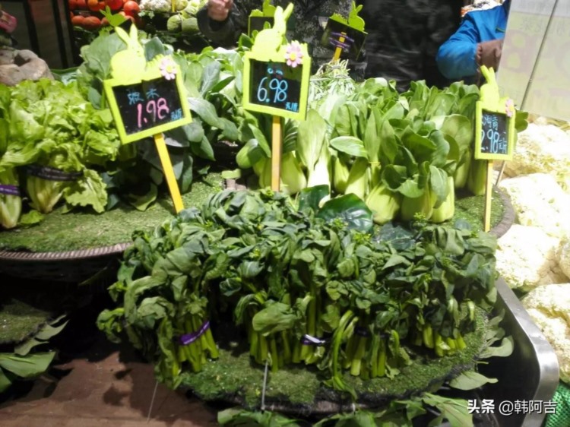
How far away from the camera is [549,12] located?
4.75ft

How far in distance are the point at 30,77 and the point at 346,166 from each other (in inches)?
44.4

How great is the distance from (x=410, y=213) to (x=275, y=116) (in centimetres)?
48

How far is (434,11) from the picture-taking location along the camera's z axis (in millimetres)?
2129

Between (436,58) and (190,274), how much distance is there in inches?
64.4

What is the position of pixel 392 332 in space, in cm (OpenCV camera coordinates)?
(23, 26, 97)

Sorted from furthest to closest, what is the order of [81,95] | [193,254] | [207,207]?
[81,95] → [207,207] → [193,254]

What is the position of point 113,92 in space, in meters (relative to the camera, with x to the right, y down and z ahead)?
(-0.41, -0.29, 1.05)

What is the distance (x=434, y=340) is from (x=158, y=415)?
73 cm

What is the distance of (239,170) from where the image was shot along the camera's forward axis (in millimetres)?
1493

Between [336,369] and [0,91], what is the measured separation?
3.68 feet

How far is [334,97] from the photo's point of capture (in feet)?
5.01

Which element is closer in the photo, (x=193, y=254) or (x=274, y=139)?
(x=193, y=254)

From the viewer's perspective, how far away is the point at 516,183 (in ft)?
5.58

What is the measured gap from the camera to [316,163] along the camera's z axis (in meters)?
1.40

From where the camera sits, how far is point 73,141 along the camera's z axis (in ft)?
3.98

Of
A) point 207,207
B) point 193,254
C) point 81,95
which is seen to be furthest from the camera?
point 81,95

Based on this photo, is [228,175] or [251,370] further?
[228,175]

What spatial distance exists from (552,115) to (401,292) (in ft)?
3.48

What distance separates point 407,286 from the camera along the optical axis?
0.94 meters

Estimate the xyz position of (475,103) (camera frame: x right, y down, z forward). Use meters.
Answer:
(0.58, -0.34, 1.36)

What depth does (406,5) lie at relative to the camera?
212cm

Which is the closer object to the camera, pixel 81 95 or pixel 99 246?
pixel 99 246
